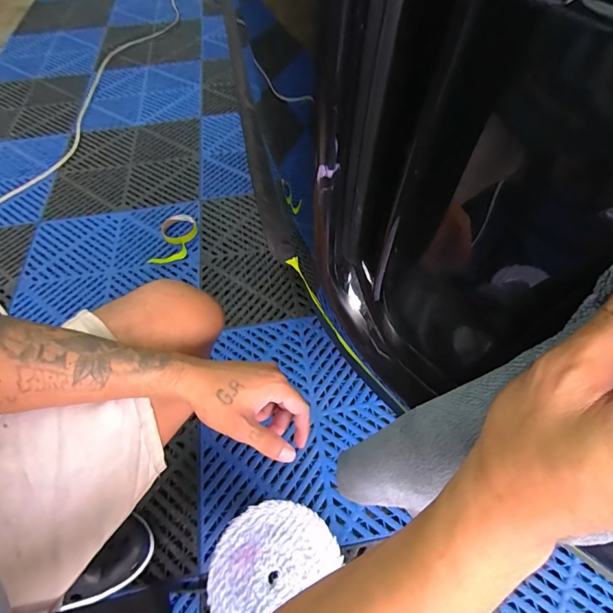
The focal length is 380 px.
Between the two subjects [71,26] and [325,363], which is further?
[71,26]

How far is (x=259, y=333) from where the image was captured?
76.1 centimetres

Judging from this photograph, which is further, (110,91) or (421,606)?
(110,91)

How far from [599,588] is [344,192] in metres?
0.646

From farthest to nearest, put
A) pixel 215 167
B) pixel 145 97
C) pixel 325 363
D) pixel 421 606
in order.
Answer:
pixel 145 97 > pixel 215 167 > pixel 325 363 > pixel 421 606

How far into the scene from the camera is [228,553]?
1.411ft

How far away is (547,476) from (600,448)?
0.021 meters

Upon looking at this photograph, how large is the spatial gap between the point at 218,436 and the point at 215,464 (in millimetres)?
46

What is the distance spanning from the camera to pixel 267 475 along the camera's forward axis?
24.04 inches

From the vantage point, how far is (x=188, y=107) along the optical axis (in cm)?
130.7

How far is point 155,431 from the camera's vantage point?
1.261 feet

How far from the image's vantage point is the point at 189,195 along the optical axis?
1.024 m

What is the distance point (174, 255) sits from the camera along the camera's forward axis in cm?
88.3

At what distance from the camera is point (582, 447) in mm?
124

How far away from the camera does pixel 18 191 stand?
105.9 cm

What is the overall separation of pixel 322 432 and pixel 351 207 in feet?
1.609

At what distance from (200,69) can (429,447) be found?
160.1 cm

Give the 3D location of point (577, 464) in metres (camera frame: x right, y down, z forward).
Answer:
(0.091, 0.053, 0.124)

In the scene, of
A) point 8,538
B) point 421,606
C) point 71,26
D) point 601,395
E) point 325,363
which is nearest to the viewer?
point 601,395

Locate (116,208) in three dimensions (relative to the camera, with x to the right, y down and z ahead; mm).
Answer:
(-495, -255, 1008)

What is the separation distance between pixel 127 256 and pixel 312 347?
0.500 metres

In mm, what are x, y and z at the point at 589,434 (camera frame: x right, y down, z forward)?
(95, 43, 125)

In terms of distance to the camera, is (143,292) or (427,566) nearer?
(427,566)
